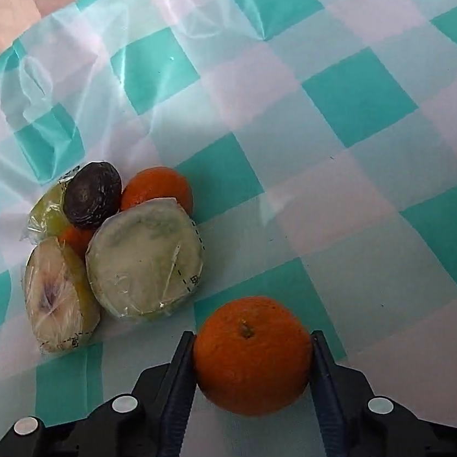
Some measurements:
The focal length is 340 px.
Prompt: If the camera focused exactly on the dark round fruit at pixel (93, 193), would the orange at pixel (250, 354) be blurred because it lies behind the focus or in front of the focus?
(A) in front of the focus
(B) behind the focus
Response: A

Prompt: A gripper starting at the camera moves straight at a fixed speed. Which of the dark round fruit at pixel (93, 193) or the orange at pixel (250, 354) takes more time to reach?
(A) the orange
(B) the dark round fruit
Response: B

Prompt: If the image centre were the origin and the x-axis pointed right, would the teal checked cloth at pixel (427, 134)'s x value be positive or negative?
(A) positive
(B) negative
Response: A

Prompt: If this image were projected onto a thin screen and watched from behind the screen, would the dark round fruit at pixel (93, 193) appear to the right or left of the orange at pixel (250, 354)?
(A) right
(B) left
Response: A

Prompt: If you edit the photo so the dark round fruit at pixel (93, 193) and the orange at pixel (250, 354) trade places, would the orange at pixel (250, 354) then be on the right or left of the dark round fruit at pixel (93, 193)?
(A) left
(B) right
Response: A

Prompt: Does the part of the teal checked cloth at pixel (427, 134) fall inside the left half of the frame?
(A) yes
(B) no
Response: B

